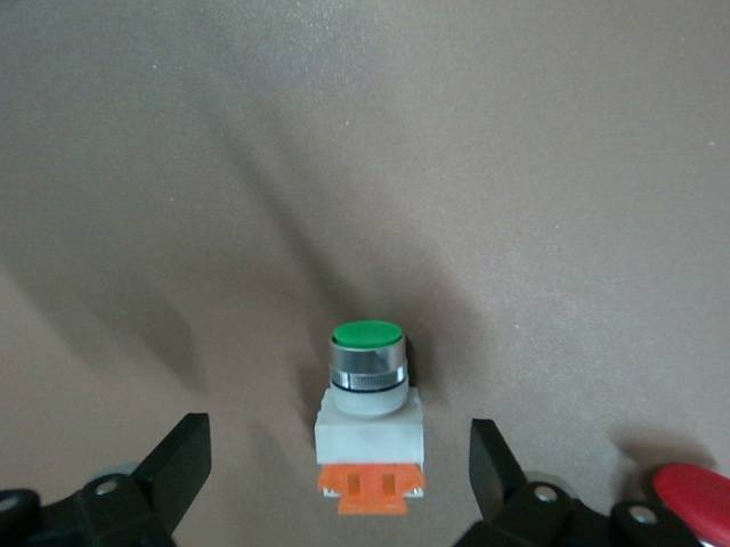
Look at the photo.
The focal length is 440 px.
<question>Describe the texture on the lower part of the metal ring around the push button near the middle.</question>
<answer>It has a band of fine vertical ridges, like knurling.</answer>
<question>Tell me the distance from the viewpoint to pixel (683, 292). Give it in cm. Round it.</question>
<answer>16 cm</answer>
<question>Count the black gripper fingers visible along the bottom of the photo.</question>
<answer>There are two black gripper fingers.</answer>
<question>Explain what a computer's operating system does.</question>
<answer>An operating system manages a computer's hardware and lets other programs run on it.</answer>
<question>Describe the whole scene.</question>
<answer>A push button with a green cap, a metal ring, a white body and an orange base lies on a plain greyish-beige surface between two black gripper fingers. Part of a rounded red object shows at the right edge, and soft shadows fall across the surface.</answer>
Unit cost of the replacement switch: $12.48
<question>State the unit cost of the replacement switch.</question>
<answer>The unit cost of the replacement switch is $12.48.</answer>
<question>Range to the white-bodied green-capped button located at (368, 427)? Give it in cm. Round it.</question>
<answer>14 cm</answer>
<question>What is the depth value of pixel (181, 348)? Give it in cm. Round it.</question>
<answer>17 cm</answer>
